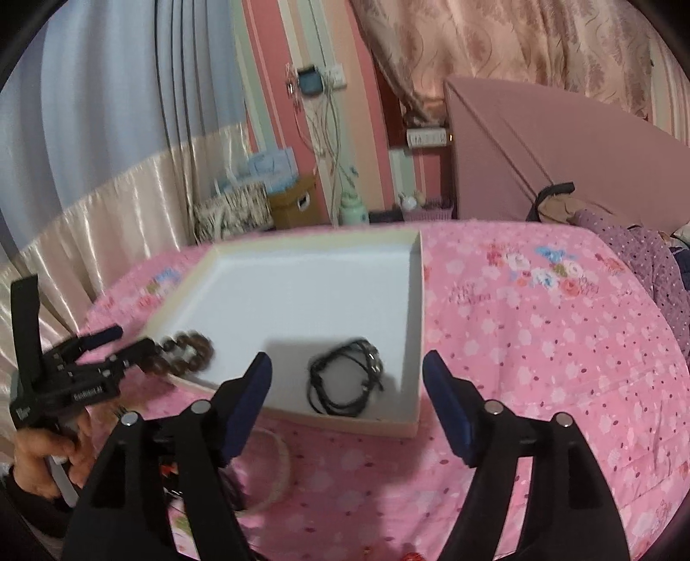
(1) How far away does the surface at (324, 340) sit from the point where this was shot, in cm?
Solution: Depth: 25.6 cm.
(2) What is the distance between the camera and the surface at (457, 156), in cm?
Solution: About 74.2 cm.
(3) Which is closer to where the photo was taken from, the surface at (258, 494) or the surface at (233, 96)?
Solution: I'd say the surface at (258, 494).
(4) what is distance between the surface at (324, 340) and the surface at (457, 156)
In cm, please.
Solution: Just about 78.2 cm.
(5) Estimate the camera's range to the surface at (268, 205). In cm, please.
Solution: Roughly 78.1 cm from the viewpoint.
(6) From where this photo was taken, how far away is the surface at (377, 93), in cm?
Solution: Approximately 76.8 cm.
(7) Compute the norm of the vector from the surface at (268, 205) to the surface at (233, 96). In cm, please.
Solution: Somewhere around 56.5 cm.
